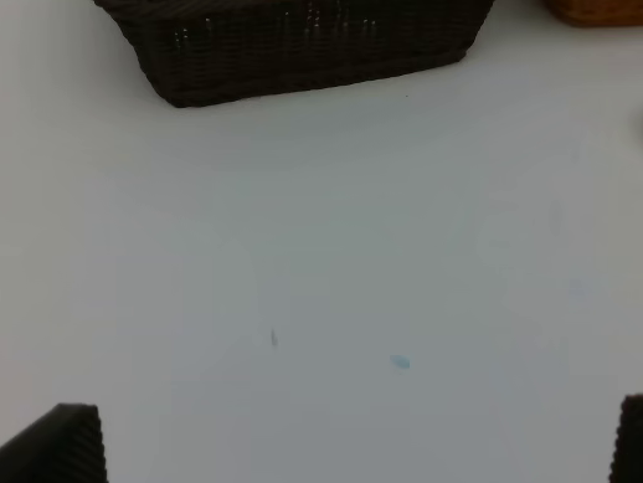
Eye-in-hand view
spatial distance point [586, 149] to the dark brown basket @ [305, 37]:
212 millimetres
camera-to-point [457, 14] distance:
525 millimetres
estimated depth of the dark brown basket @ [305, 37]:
505 millimetres
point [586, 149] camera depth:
532 millimetres
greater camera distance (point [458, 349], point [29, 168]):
point [29, 168]
